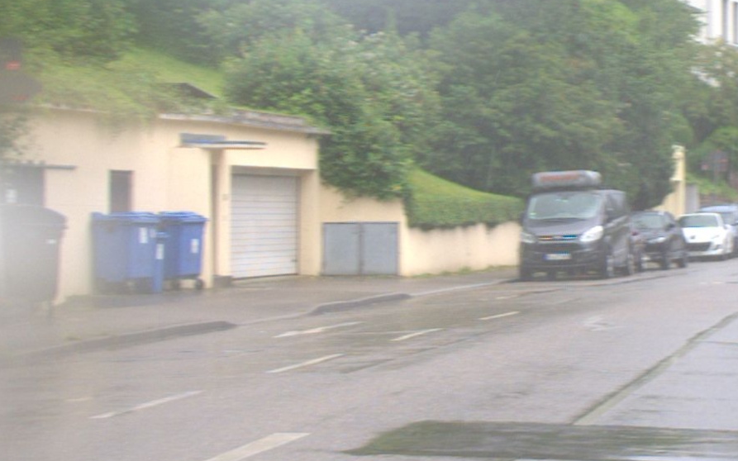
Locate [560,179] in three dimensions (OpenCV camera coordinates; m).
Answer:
(4.19, -1.11, 61.83)

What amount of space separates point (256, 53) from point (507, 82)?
10.4 m

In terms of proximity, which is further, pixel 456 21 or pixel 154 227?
pixel 456 21

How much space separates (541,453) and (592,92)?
57.0 metres

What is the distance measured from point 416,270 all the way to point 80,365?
102 ft

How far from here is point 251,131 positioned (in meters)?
52.3

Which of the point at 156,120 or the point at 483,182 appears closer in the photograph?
the point at 156,120

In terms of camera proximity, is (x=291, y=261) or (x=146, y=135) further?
(x=291, y=261)

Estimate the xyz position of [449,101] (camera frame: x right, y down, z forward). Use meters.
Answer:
(1.81, -2.90, 64.13)

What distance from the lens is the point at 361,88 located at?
5892 cm

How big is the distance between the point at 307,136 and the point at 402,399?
35.0 metres

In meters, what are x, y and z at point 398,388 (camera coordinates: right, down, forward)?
(0.24, 1.24, 22.25)

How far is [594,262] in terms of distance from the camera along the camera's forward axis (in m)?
59.8

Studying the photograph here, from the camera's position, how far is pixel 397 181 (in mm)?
58738

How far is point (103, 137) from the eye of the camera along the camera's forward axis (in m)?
45.6

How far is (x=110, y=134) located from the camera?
151ft

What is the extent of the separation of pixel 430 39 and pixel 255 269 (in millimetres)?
12120

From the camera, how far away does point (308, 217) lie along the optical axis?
57.6 meters

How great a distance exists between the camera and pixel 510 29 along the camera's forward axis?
239 ft

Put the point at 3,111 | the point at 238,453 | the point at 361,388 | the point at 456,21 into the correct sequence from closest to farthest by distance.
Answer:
1. the point at 238,453
2. the point at 361,388
3. the point at 3,111
4. the point at 456,21

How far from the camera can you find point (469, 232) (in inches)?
2489

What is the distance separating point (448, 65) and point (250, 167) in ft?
43.3

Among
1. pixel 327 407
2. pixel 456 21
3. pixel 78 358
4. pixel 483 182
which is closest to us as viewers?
pixel 327 407
